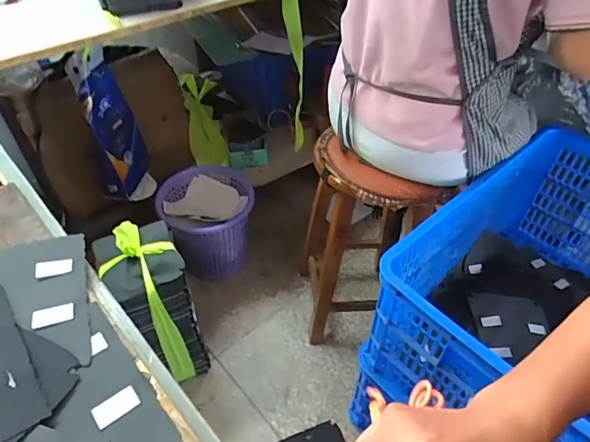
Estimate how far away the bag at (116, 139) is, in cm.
130.4
